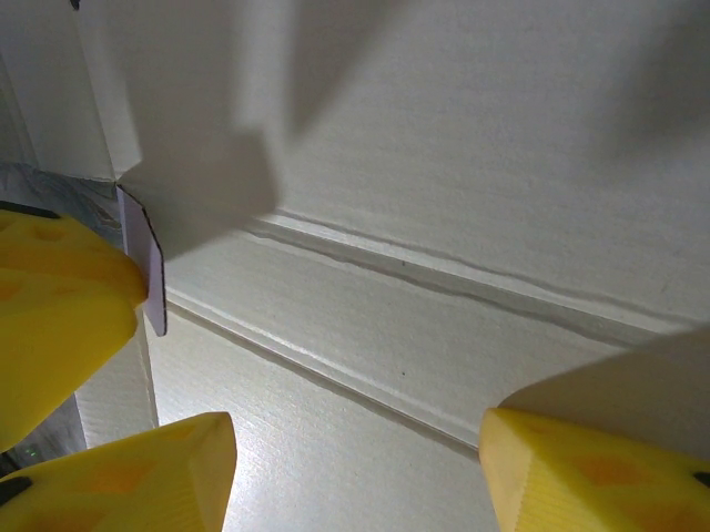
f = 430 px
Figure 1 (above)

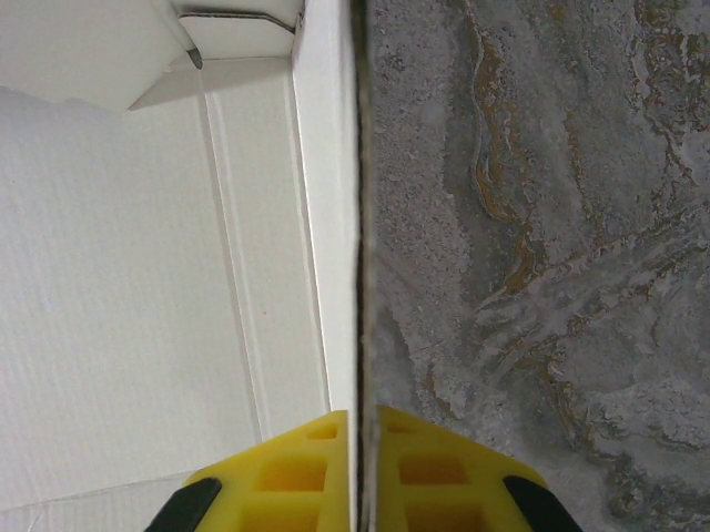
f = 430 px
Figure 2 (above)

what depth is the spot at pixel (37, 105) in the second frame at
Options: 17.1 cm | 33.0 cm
17.1 cm
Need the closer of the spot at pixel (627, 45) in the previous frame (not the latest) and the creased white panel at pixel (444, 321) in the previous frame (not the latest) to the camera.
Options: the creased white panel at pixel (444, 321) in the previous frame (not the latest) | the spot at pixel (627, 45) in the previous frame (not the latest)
the spot at pixel (627, 45) in the previous frame (not the latest)
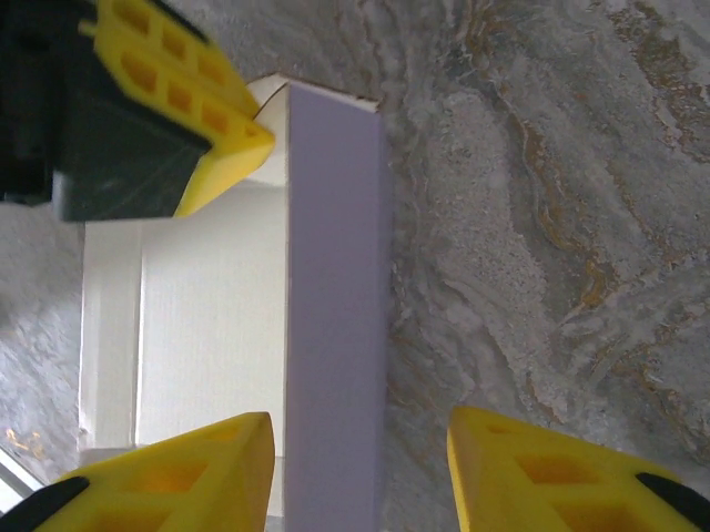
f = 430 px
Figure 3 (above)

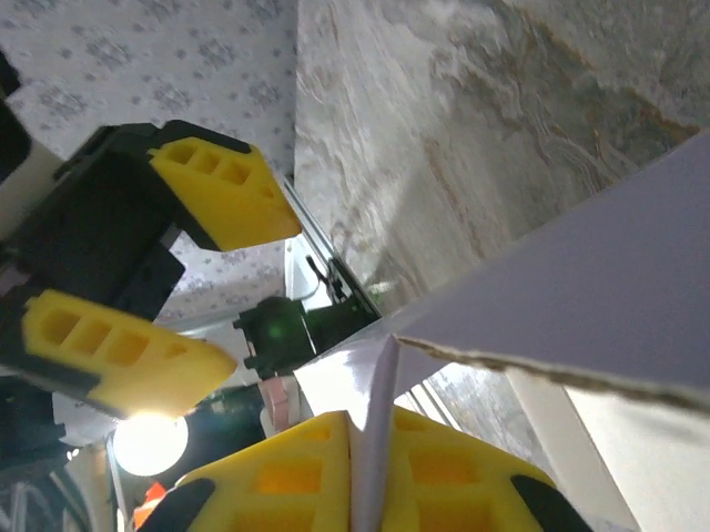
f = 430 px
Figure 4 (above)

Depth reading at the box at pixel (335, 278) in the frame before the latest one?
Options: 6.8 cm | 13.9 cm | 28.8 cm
13.9 cm
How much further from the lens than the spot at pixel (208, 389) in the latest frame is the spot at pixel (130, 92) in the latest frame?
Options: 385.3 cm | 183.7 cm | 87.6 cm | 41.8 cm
41.8 cm
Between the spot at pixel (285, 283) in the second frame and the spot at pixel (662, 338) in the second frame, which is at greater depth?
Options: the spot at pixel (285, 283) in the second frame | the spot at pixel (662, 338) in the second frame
the spot at pixel (662, 338) in the second frame
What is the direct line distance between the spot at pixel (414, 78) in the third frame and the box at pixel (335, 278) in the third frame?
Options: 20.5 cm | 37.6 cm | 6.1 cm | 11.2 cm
20.5 cm
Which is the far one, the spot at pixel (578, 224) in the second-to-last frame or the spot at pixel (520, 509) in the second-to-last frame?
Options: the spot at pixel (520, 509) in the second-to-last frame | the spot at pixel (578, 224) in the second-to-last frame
the spot at pixel (578, 224) in the second-to-last frame
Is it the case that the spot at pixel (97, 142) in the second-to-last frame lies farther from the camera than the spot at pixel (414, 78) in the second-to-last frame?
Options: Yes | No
No
